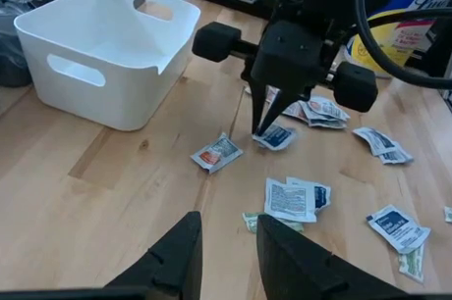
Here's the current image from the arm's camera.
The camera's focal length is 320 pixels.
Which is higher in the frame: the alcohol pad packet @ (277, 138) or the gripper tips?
The alcohol pad packet @ (277, 138).
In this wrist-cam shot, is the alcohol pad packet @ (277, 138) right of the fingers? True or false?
True.
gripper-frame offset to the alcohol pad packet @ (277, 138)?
3.2 inches right, 1.7 inches down and 11.6 inches forward.
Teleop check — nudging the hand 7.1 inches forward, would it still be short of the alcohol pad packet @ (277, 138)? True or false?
True.
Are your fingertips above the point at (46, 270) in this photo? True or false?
True.
